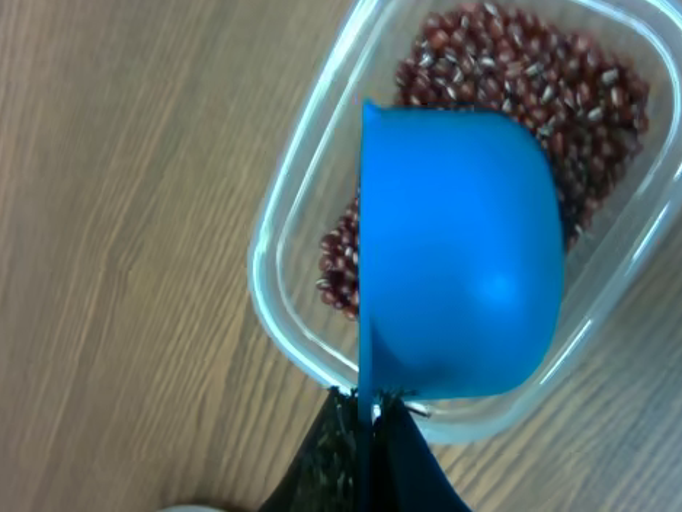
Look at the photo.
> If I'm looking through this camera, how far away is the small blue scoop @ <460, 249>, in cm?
9.7 cm
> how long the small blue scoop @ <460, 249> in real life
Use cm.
6.8 cm
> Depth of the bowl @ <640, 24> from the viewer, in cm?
13.6 cm
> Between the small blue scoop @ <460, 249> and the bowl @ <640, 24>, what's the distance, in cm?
9.7 cm
